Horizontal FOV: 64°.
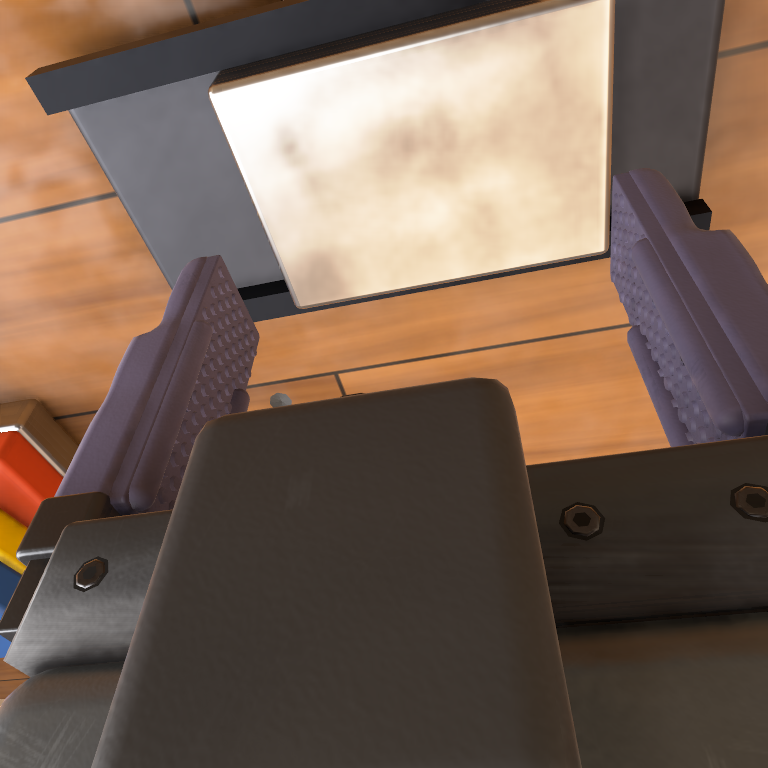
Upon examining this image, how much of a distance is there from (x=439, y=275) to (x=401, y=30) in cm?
8.1

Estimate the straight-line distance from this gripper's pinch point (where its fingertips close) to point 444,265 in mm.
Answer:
71

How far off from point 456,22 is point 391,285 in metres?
0.089

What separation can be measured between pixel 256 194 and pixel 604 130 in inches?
4.47

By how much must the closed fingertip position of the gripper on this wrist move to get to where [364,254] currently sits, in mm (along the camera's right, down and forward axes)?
(-15, -16, 66)

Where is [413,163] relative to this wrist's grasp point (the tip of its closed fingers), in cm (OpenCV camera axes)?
(0.1, -4.1, 4.2)

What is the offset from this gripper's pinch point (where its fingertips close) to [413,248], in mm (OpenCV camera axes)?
(2, -18, 64)

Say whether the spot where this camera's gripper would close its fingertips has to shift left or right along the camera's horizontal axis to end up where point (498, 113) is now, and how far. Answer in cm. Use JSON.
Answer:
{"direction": "right", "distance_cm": 2.7}

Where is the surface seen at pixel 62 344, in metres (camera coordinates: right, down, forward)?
(-0.168, -0.021, 0.318)

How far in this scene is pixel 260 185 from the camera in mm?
203

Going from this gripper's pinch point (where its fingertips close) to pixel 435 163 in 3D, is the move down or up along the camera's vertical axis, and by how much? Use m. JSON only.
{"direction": "up", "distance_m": 0.041}

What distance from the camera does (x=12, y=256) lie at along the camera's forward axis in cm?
28.1

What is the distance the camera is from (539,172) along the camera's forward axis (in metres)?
0.199

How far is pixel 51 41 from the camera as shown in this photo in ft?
0.713

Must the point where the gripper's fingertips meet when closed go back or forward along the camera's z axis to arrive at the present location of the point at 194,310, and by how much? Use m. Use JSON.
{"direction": "back", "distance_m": 0.018}

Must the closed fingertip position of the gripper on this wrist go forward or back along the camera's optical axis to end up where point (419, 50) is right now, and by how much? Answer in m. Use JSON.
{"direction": "forward", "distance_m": 0.019}

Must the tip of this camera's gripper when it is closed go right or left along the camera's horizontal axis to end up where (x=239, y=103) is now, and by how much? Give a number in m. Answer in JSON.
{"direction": "left", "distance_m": 0.052}

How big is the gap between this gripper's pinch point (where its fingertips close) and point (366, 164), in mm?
60

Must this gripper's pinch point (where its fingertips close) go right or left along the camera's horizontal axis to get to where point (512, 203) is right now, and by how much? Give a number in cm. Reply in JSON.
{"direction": "right", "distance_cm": 3.5}

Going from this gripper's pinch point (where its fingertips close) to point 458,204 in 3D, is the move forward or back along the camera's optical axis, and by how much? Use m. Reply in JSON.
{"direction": "forward", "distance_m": 0.052}
